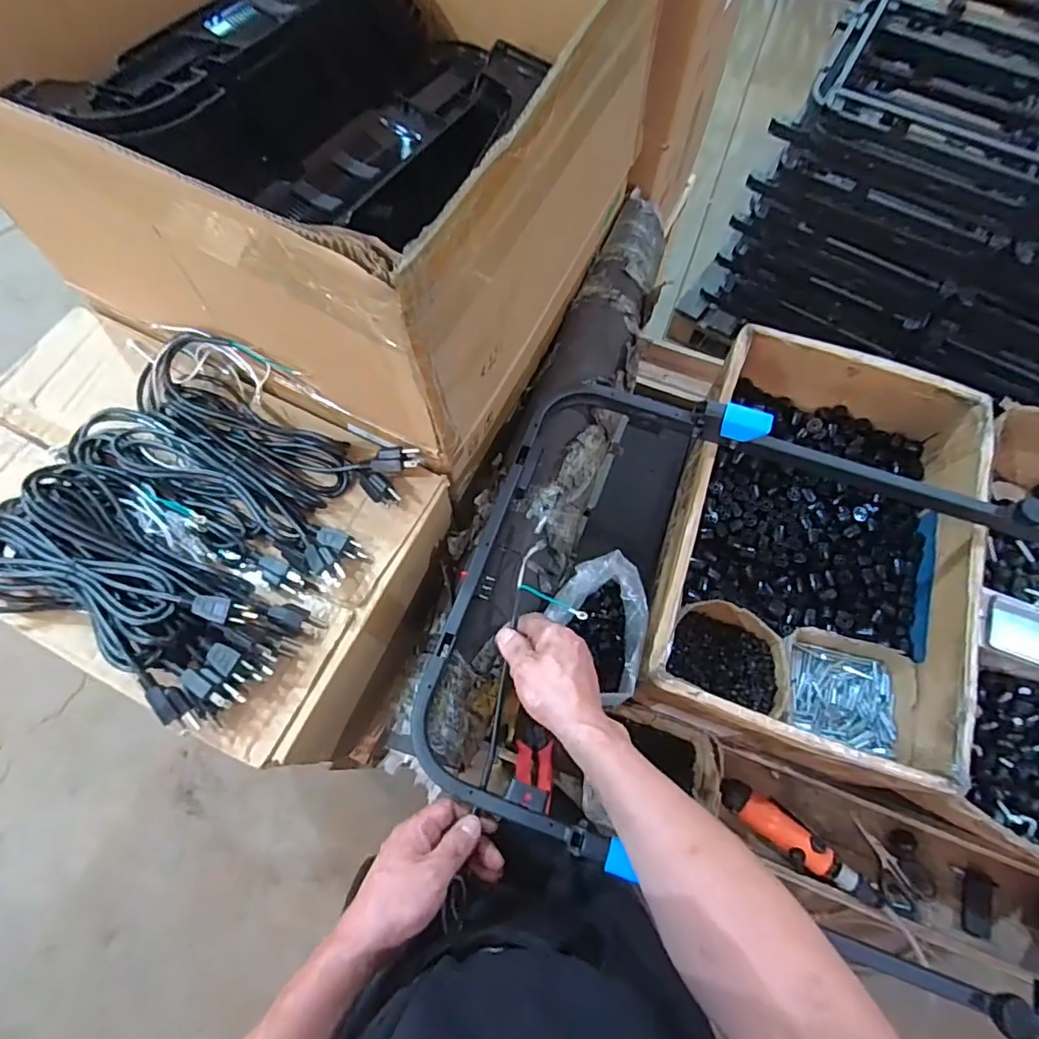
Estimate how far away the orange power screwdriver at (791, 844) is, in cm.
73.6
